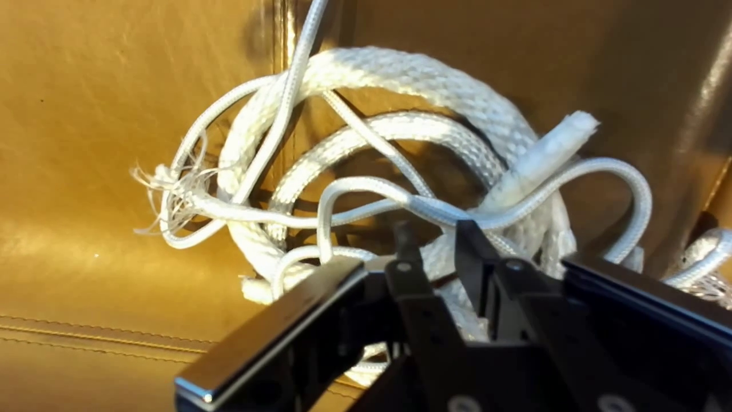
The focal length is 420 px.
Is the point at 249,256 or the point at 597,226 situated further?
the point at 249,256

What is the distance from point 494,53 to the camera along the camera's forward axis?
193mm

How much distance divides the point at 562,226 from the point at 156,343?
0.808 ft

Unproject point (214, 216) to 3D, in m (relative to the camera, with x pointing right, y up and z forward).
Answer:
(-0.080, -0.005, 0.221)

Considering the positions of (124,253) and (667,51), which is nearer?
(667,51)

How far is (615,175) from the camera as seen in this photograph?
0.650ft

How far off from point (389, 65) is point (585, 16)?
0.285 ft

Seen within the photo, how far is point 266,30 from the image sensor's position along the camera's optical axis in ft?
0.68

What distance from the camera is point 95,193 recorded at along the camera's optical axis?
25.1cm

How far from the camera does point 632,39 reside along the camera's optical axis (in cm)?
18.1

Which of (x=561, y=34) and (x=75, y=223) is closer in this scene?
(x=561, y=34)

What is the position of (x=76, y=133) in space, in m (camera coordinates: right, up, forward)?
(-0.164, 0.041, 0.238)

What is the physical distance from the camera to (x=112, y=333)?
26.3cm

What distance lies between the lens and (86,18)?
0.708 ft

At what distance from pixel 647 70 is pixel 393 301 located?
0.522ft

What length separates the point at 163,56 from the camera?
0.718ft

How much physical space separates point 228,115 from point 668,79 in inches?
8.27
